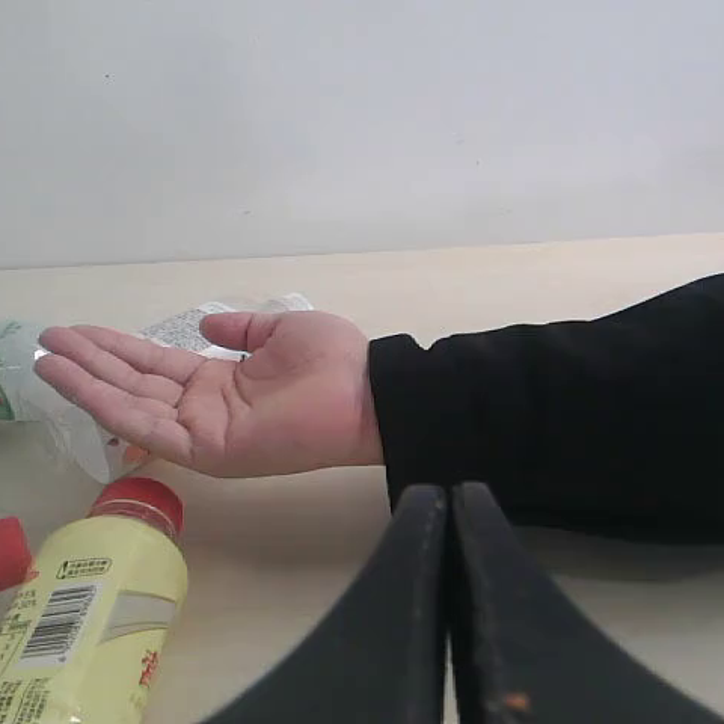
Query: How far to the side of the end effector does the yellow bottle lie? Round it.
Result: Left 14 centimeters
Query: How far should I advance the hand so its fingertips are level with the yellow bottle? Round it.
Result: 12 centimeters
